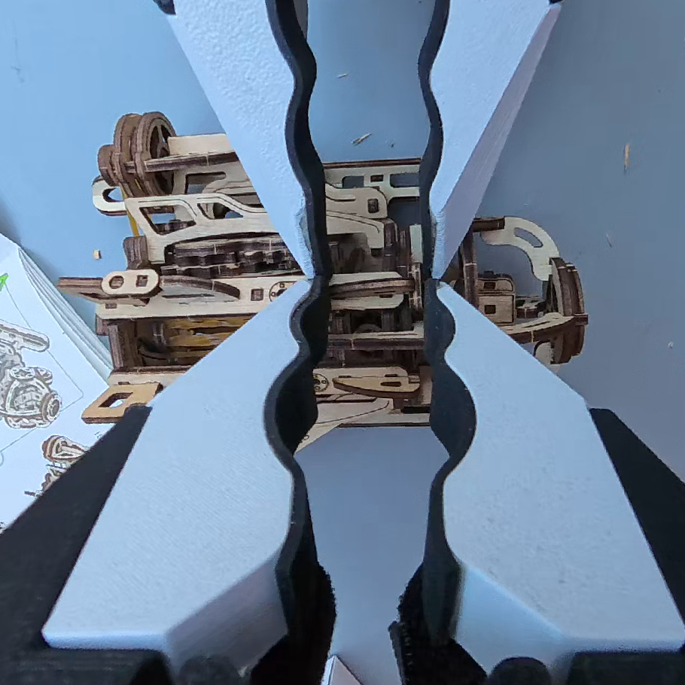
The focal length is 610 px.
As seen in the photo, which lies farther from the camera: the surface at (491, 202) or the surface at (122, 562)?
The surface at (491, 202)
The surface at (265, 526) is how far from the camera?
0.076 metres
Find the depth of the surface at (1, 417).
0.247 metres
